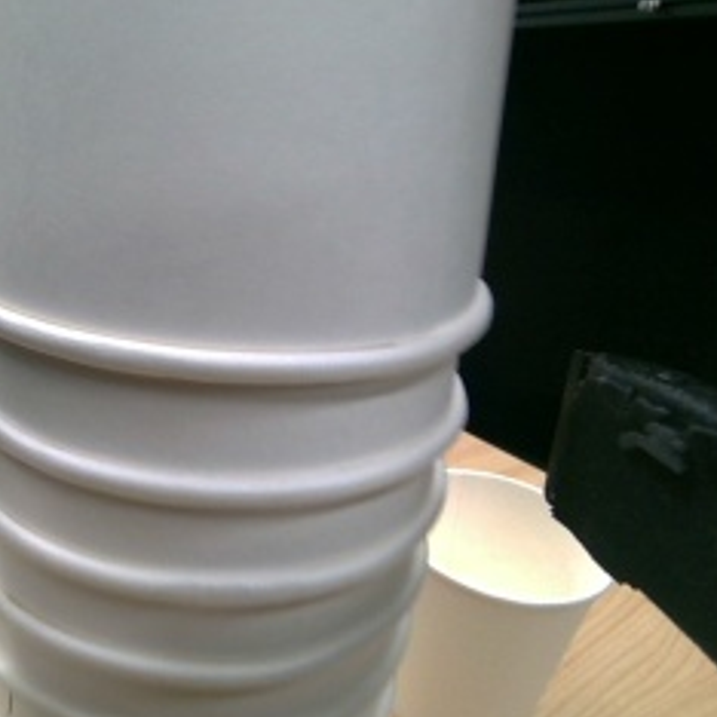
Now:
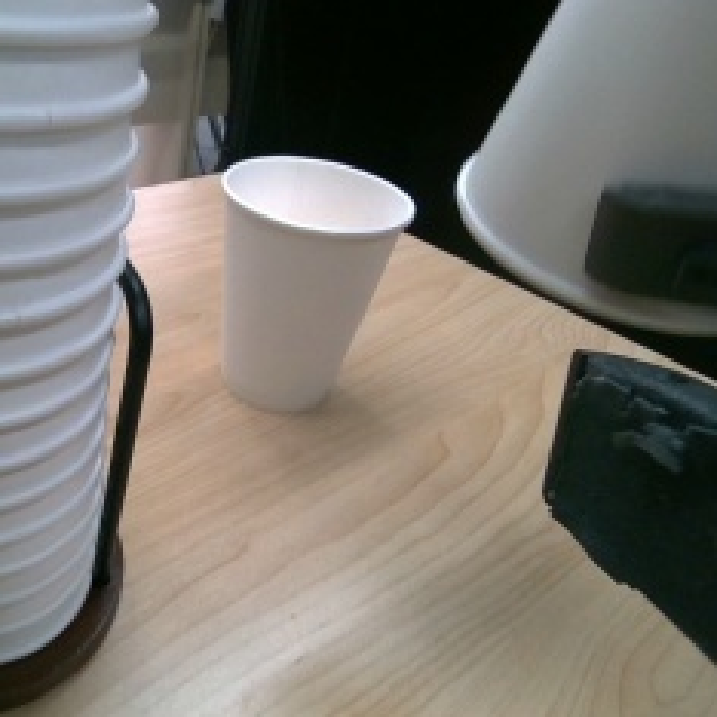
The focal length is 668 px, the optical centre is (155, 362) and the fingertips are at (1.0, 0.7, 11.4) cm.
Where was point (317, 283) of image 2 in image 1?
[505, 650]
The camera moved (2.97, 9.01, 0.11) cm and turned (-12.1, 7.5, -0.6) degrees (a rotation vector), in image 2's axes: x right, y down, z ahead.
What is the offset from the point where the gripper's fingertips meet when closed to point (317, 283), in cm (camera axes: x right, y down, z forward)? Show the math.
Match in image 1: (505, 650)
Lens distortion: small
Without the rotation = (505, 650) rotated by (12.1, -7.5, 0.6) degrees = (380, 486)
Disparity in y = 486 − 283 = 203 px
Pixels from centre = 486 − 362 = 124 px
Depth = (focal length × move down − pixels from centre × move ahead) ÷ disparity = (668 × 9.01 − 124 × 0.11) ÷ 203 = (6018.68 − 13.64) ÷ 203 = 6005.04 ÷ 203 = 29.6 cm
Right of the camera = (x − centre x) × depth ÷ focal length = (317 − 155) × 29.6 ÷ 668 = 7.2 cm
Down from the camera = (y − centre y) × depth ÷ focal length = (283 − 362) × 29.6 ÷ 668 = -3.5 cm
Offset = (right, down, depth) − fingertips = (7.2, -3.5, 29.6) − (1.0, 0.7, 11.4) = (6.2, -4.2, 18.2) cm
Between the fingers? no
